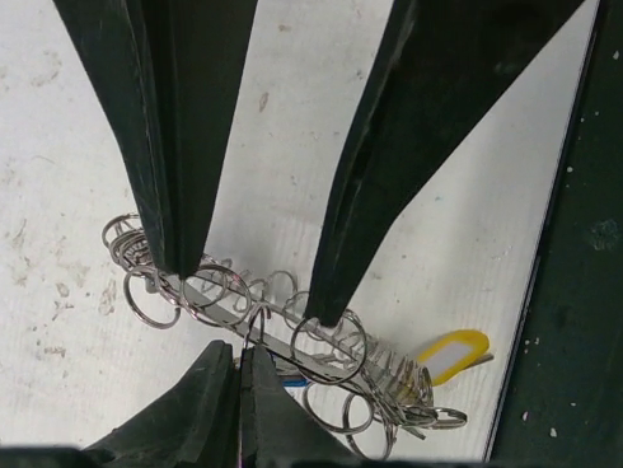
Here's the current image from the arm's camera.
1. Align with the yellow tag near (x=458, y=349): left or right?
Right
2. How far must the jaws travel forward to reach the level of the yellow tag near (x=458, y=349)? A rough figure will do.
~8cm
